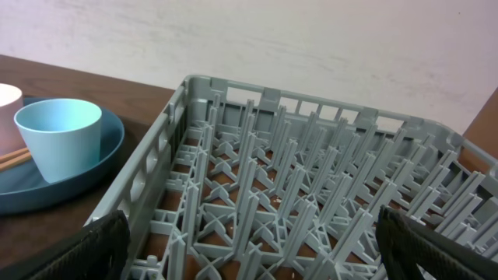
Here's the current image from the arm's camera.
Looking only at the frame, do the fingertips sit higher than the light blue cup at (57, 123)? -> No
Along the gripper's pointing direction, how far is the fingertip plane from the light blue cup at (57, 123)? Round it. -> Approximately 20 cm
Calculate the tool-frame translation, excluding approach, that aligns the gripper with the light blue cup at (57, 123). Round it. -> 22 cm left, then 3 cm down
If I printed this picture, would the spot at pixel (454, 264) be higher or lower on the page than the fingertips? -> Lower
